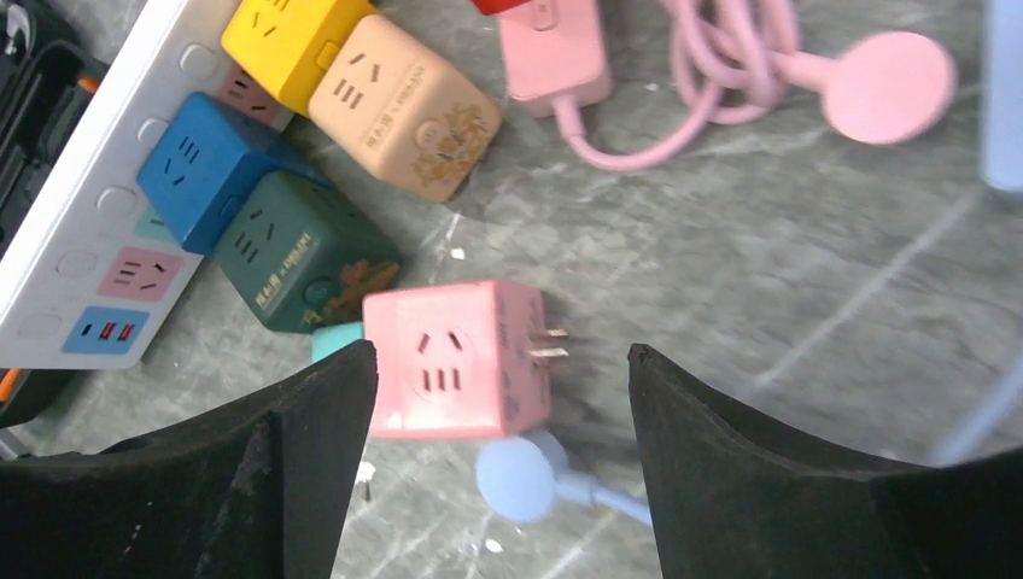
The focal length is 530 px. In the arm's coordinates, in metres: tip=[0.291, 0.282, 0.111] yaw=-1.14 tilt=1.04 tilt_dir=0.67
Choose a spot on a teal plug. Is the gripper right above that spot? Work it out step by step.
Teal plug: at (325, 338)
Going straight down, the gripper lands at: (589, 351)
Error right in the picture ≈ -0.115 m
Error up in the picture ≈ 0.006 m
Picture right, in the arm's axes = (cos(yaw), sin(yaw)) = (cos(-1.14), sin(-1.14)) = (0.418, -0.909)
Picture up, in the arm's axes = (-sin(yaw), cos(yaw)) = (0.909, 0.418)
Move = error right × picture right + error up × picture up = -0.115 × (0.418, -0.909) + 0.006 × (0.909, 0.418) = (-0.043, 0.107) m
New position = tip + move = (0.291, 0.282) + (-0.043, 0.107) = (0.248, 0.389) m
Length of the move = √((-0.043)² + 0.107²) = 0.115 m
Lined up (within 0.02 m)? 0.115 ≥ 0.02, so no
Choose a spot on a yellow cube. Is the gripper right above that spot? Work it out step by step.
Yellow cube: at (286, 35)
Going straight down, the gripper lands at: (589, 351)
Error right in the picture ≈ -0.117 m
Error up in the picture ≈ 0.138 m
Picture right, in the arm's axes = (cos(yaw), sin(yaw)) = (cos(-1.14), sin(-1.14)) = (0.418, -0.909)
Picture up, in the arm's axes = (-sin(yaw), cos(yaw)) = (0.909, 0.418)
Move = error right × picture right + error up × picture up = -0.117 × (0.418, -0.909) + 0.138 × (0.909, 0.418) = (0.077, 0.164) m
New position = tip + move = (0.291, 0.282) + (0.077, 0.164) = (0.368, 0.446) m
Length of the move = √(0.077² + 0.164²) = 0.181 m
Lined up (within 0.02 m)? 0.181 ≥ 0.02, so no
